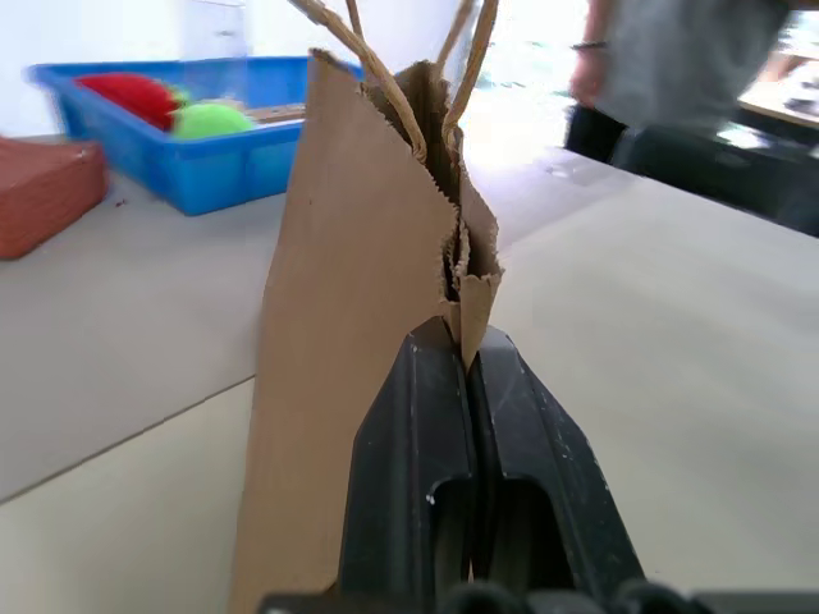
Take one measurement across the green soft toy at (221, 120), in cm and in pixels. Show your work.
Physical size ≈ 6.0 cm
Edge pixels: (174, 120), (251, 120)
Apparent size = 251 - 174 = 77 px
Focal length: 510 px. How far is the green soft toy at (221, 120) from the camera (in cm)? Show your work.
Depth = focal length * physical size / apparent size = 510 * 6.0 / 77 = 39.7 cm
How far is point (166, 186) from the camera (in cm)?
37.1
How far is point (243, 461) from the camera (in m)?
0.207
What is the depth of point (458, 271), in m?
0.081
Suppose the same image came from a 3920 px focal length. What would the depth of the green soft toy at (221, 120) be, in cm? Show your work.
Depth = focal length * physical size / apparent size = 3920 * 6.0 / 77 = 305.5 cm
